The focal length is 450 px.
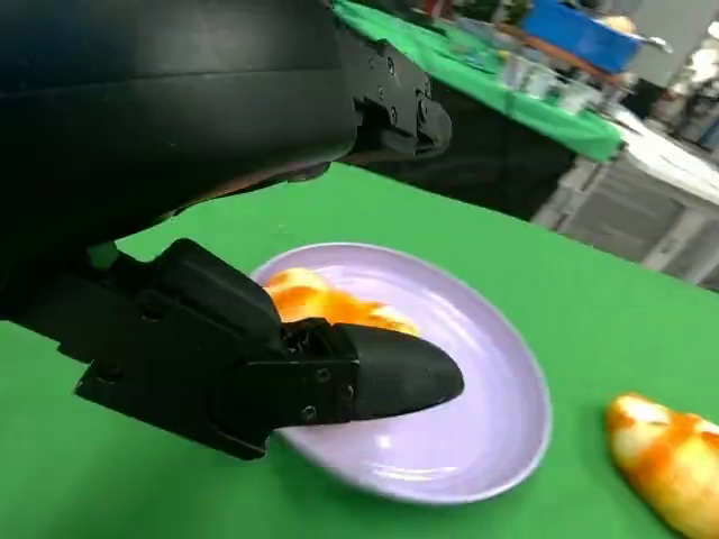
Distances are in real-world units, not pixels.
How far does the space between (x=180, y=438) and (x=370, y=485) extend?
0.299 ft

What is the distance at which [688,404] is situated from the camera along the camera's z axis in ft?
1.237

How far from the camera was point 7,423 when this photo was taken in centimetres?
18.6

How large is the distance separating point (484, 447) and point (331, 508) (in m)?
0.098

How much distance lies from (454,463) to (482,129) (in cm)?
80.9

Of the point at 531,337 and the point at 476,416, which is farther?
the point at 531,337

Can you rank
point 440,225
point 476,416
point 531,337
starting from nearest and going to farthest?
point 476,416 → point 531,337 → point 440,225

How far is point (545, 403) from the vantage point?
0.267 meters

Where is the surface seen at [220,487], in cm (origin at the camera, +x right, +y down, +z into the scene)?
(-6.4, 9.7, 19.5)

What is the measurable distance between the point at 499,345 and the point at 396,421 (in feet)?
0.346

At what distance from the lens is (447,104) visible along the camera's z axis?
0.899 m

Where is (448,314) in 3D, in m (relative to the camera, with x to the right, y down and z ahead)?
(0.062, 0.033, 0.333)

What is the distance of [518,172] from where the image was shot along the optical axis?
96.0 cm

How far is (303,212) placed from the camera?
40.4 centimetres

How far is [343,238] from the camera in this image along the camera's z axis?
39.3 cm

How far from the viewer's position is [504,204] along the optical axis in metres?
1.001

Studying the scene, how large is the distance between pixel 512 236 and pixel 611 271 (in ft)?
0.471

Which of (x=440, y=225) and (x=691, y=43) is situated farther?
(x=691, y=43)

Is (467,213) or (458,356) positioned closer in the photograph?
(458,356)

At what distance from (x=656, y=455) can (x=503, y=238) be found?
0.288 m

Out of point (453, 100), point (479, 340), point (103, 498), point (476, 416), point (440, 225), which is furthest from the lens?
point (453, 100)

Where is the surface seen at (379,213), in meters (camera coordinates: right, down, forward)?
(0.014, -0.059, 0.454)

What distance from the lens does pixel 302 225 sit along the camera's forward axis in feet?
1.267
